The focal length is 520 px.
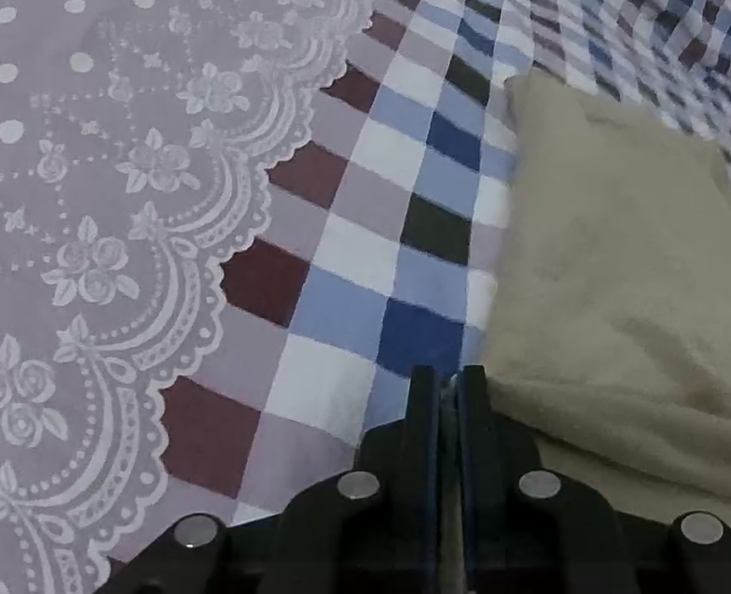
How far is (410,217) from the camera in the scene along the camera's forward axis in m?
0.175

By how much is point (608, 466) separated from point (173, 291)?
5.43 inches

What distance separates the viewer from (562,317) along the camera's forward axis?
168 mm

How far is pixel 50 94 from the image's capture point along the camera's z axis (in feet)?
0.456

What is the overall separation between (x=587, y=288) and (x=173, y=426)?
5.78 inches

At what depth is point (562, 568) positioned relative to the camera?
6.1 centimetres

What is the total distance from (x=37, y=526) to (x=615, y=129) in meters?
0.309

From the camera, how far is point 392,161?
0.607 ft

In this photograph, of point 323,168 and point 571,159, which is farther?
point 571,159

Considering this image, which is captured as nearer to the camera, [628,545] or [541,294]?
[628,545]

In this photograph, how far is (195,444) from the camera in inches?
4.43

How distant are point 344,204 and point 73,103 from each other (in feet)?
0.321

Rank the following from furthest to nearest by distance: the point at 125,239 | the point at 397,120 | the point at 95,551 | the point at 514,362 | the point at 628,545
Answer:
the point at 397,120, the point at 514,362, the point at 125,239, the point at 95,551, the point at 628,545

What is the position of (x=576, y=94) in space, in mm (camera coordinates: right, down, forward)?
(115, -112, 257)

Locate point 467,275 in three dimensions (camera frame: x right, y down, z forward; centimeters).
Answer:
(3.4, -0.7, 17.0)

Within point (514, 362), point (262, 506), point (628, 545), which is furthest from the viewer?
point (514, 362)

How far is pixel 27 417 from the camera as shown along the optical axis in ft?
0.321

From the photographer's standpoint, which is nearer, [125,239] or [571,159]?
[125,239]

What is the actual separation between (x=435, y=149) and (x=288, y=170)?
0.063 metres

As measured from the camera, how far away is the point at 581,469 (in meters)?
0.142

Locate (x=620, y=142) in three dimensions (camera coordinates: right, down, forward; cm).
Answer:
(14.1, -8.5, 25.6)

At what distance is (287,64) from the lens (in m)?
0.189

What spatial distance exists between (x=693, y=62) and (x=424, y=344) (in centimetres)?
54.2
